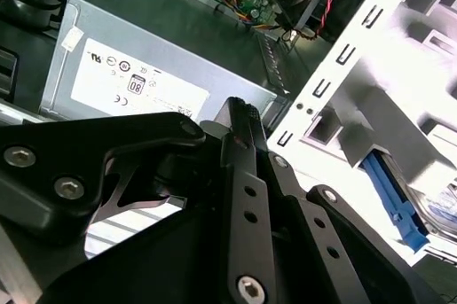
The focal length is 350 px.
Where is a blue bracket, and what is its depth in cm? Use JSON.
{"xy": [401, 210], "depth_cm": 30.3}
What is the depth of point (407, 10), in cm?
32.9
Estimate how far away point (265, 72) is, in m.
0.241
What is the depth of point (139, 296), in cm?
6.2
